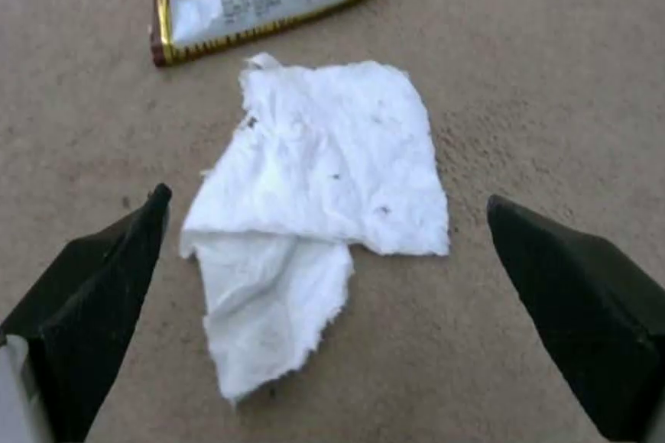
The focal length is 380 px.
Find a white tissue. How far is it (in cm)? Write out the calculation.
Position in the image: (317, 205)
Edge pixels: (179, 247), (437, 173)
Apparent span = √((437 − 179)² + (247 − 173)²) = 268 px
Physical span ≈ 13.4 cm
Distance = focal length × physical span ÷ apparent span = 380 × 13.4 ÷ 268 = 19.0 cm
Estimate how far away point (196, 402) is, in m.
0.149
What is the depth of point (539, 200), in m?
0.204
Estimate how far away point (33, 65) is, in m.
0.224
